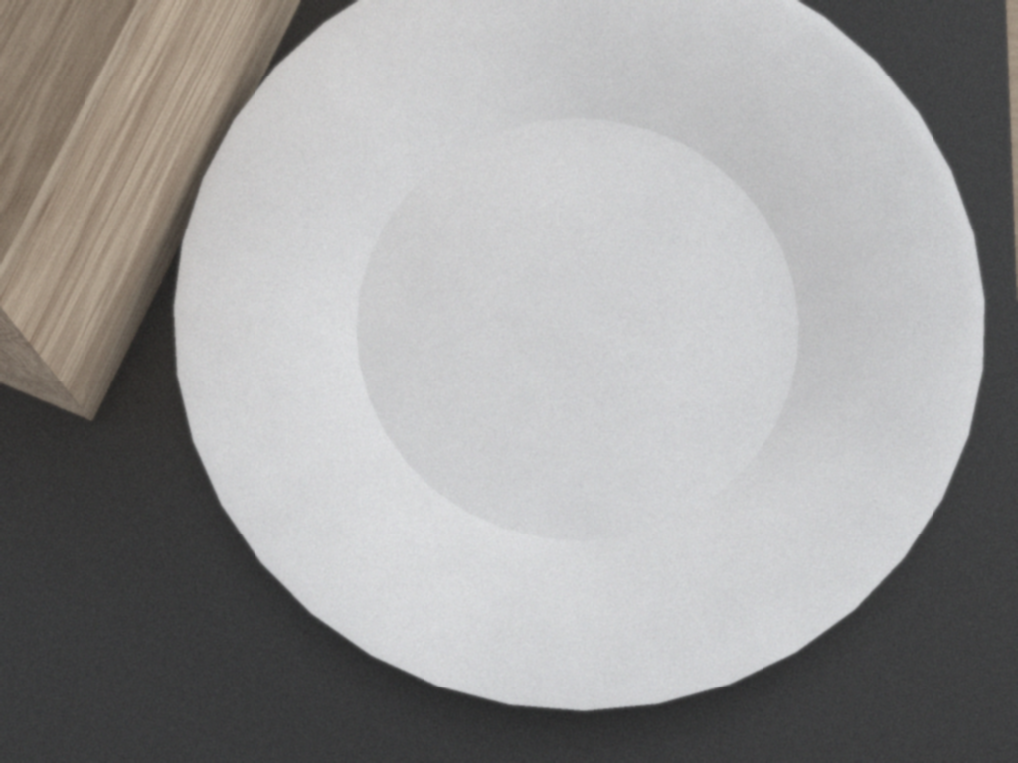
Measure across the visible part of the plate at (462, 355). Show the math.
Physical size ≈ 15.9 cm
Edge pixels: (177, 355), (982, 355)
Size in the image = 982 - 177 = 805 px
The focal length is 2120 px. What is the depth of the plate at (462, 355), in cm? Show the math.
Depth = focal length · physical size / size in the image = 2120 · 15.9 / 805 = 41.9 cm
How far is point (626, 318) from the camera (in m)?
0.43
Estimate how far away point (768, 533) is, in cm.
41.5
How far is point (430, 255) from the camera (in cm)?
43.9
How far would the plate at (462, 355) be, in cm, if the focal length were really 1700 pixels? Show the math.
Depth = focal length · physical size / size in the image = 1700 · 15.9 / 805 = 33.6 cm
